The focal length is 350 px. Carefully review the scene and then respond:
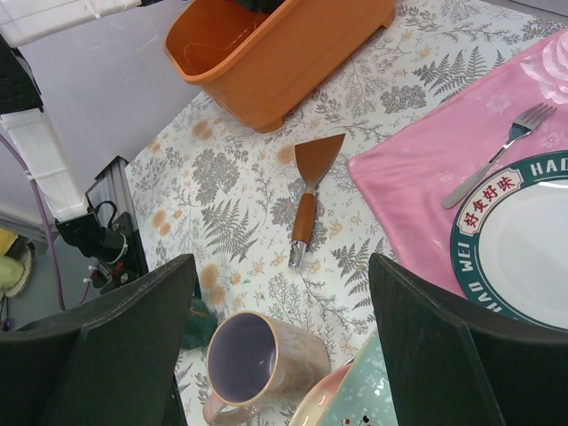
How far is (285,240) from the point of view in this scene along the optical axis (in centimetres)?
51.1

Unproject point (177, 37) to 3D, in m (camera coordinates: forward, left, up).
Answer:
(0.659, 0.203, 0.341)

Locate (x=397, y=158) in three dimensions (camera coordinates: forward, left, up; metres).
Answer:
(0.458, -0.148, 0.077)

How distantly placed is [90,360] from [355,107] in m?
0.543

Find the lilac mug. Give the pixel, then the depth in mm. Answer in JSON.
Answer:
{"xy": [256, 363], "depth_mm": 392}

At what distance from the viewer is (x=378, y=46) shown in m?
0.583

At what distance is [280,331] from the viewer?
0.334 m

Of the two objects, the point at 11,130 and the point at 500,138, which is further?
the point at 11,130

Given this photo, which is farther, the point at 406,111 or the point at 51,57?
the point at 51,57

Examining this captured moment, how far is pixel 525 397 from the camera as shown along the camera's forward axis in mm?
57

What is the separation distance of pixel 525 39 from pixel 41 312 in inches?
41.17

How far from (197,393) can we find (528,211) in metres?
0.463

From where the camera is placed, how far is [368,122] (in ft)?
1.718

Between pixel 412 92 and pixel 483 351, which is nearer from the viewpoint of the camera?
pixel 483 351

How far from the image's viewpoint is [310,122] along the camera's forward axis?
59.0 cm

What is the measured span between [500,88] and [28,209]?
1.045m

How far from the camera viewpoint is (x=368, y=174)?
0.471m

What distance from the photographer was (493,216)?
14.38 inches
